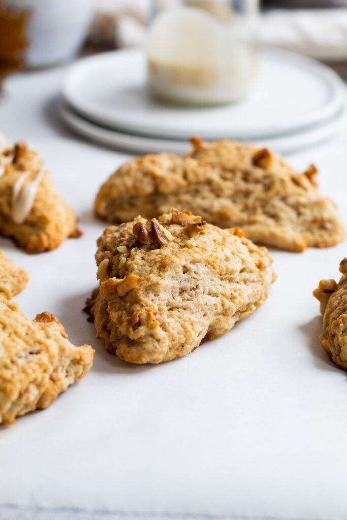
The point at <332, 445> and the chopped walnut piece near <324, 292>: how much farther off is the second one? Answer: about 6.3 cm
depth from camera for the scone near <174, 286> Answer: about 41.0 cm
Depth of the point at <72, 246> from the viewer? Answer: about 50.0 cm
